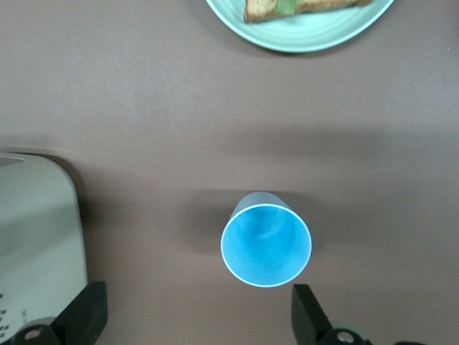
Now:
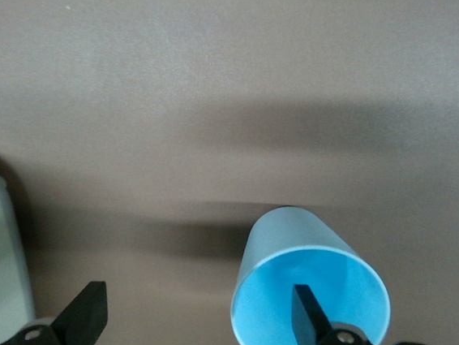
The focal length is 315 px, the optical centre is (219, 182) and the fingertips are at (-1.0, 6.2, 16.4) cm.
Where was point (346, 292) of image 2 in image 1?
[294, 243]
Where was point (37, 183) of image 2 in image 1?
[93, 178]
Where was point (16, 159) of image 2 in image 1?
[79, 162]
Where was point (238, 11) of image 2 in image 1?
[225, 69]
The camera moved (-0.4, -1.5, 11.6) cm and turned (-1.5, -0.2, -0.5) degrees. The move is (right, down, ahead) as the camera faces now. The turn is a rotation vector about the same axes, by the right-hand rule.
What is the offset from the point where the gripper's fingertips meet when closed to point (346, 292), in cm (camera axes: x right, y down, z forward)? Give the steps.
Same point in image 1: (294, 243)
Lens distortion: small
Without the rotation = (294, 243) rotated by (1.5, 0.2, 0.5) degrees = (294, 235)
Parallax in y = 235 − 292 = -57 px
Pixels from centre = 235 − 182 = 53 px
Depth = (focal length × move down − pixels from centre × move ahead) ÷ parallax = (315 × (-1.5) − 53 × 11.6) ÷ (-57) = (-472.5 − 614.8) ÷ (-57) = -1087.3 ÷ (-57) = 19.1 cm
Right of the camera = (x − centre x) × depth ÷ focal length = (346 − 219) × 19.1 ÷ 315 = 7.7 cm
Down from the camera = (y − centre y) × depth ÷ focal length = (292 − 182) × 19.1 ÷ 315 = 6.7 cm
From the fingertips = (right, down, depth) − fingertips = (7.7, 6.7, 19.1) − (-1.0, 6.2, 16.4) = (8.7, 0.5, 2.7) cm
Between the fingers? no
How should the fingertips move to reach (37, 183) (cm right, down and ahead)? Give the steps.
Same point in image 1: (93, 178)
Lens distortion: small
Without the rotation = (93, 178) rotated by (1.5, 0.2, 0.5) degrees = (94, 169)
Parallax in x = 94 − 37 = 57 px
Pixels from centre = 94 − 219 = -125 px
Depth = (focal length × move right − pixels from centre × move ahead) ÷ parallax = (315 × (-0.4) − (-125) × 11.6) ÷ 57 = (-126 − (-1450)) ÷ 57 = 1324 ÷ 57 = 23.2 cm
Right of the camera = (x − centre x) × depth ÷ focal length = (37 − 219) × 23.2 ÷ 315 = -13.4 cm
Down from the camera = (y − centre y) × depth ÷ focal length = (183 − 182) × 23.2 ÷ 315 = 0.1 cm
From the fingertips = (right, down, depth) − fingertips = (-13.4, 0.1, 23.2) − (-1.0, 6.2, 16.4) = (-12.4, -6.1, 6.8) cm
Between the fingers? no
